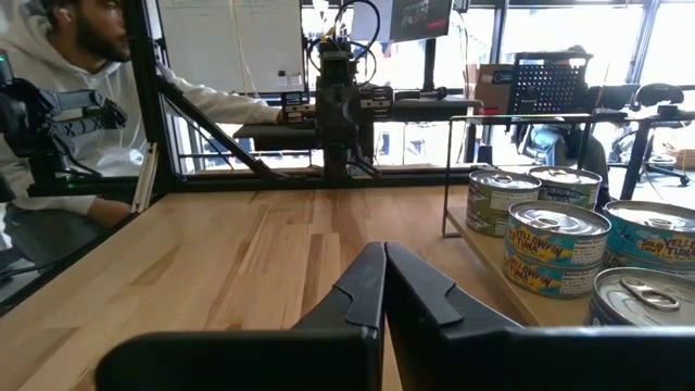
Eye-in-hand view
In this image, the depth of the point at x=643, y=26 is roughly 335.9 cm.
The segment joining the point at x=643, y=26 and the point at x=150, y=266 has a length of 454.4 cm.
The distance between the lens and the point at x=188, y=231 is 56.3 cm.
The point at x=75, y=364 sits 30.8 cm from the camera.
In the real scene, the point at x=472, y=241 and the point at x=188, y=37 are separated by 368.4 cm, point to point.
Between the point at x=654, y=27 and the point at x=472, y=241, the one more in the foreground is the point at x=472, y=241.
